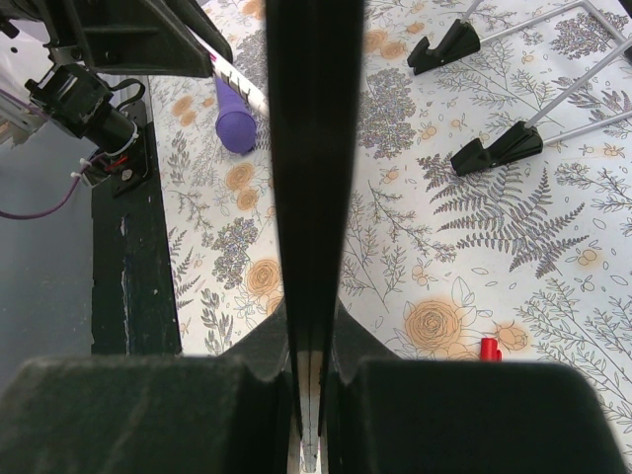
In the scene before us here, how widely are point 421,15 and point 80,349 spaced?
0.57 m

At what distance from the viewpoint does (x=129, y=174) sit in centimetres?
56.4

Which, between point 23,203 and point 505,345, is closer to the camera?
point 505,345

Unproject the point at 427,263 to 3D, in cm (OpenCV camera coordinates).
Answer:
(9.4, 1.8, 32.9)

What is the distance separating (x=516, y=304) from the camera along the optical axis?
0.29m

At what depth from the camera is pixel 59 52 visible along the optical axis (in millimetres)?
223

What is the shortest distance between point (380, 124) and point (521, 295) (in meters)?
0.23

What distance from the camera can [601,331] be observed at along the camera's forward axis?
258mm

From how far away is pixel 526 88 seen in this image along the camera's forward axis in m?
0.36

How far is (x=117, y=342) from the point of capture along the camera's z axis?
43.6 cm

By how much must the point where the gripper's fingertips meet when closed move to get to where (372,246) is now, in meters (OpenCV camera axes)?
(0.053, -0.015, 0.208)

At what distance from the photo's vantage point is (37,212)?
64.4 centimetres

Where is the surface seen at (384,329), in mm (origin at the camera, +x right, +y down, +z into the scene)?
(56, 72, 319)

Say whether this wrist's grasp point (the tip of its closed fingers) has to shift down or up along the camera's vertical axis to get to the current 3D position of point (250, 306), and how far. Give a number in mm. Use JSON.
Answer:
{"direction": "down", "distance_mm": 45}

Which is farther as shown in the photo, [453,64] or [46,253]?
[46,253]

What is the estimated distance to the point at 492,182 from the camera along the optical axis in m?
0.34

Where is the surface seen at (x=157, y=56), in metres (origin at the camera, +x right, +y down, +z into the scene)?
(-0.091, -0.106, 0.220)

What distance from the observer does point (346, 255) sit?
1.193 ft

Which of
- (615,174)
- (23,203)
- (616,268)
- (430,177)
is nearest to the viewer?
(616,268)

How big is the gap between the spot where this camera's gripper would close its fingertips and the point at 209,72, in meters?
0.14

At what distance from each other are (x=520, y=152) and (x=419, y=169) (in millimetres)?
88

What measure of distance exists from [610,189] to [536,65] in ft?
0.49

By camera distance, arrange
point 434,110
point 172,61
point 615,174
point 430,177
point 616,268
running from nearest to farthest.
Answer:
point 172,61
point 616,268
point 615,174
point 430,177
point 434,110

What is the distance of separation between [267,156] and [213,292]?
175 mm

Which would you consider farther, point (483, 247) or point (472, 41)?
point (472, 41)

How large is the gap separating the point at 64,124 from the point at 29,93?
5.0cm

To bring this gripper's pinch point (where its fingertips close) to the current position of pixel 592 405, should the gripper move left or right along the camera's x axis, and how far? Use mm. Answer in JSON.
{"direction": "right", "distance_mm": 24}
